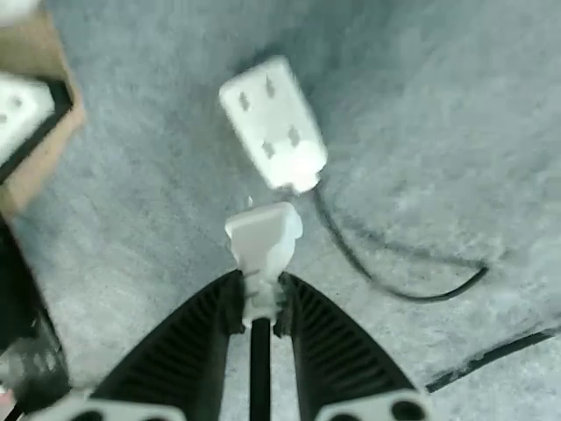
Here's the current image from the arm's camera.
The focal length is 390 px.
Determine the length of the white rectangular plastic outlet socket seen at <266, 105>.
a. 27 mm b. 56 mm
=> b. 56 mm
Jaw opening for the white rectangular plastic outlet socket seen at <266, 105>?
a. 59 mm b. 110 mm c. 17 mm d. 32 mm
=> d. 32 mm
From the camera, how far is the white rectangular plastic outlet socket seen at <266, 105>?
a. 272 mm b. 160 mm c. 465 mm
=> b. 160 mm
